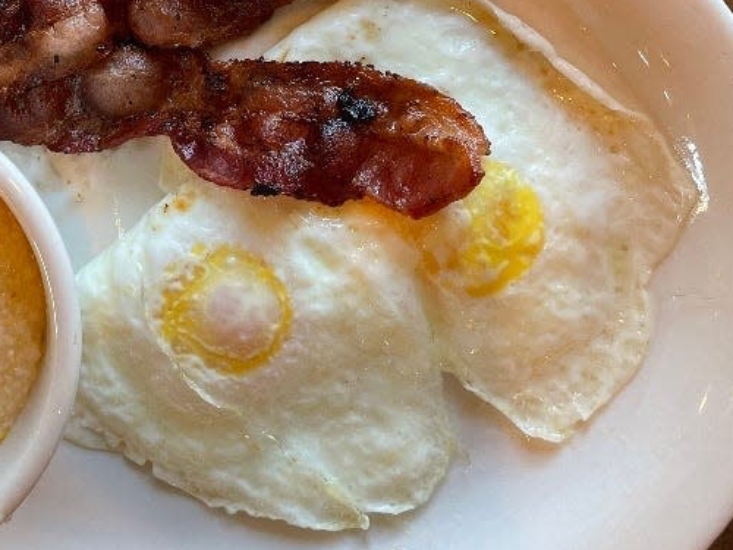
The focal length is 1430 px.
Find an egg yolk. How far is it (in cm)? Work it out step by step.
Location: (485, 233)
Edges: (443, 282), (528, 185)
Size in the image = sqrt((528 - 443)^2 + (282 - 185)^2) = 129 px
True size ≈ 3.1 cm
Depth = focal length * true size / size in the image = 1430 * 3.1 / 129 = 34.4 cm
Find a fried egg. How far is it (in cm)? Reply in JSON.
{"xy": [531, 203], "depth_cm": 34.5}
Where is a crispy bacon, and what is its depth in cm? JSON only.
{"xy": [147, 21], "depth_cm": 35.2}
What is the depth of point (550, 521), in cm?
35.2
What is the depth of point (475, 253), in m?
0.34
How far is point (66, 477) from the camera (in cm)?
36.3
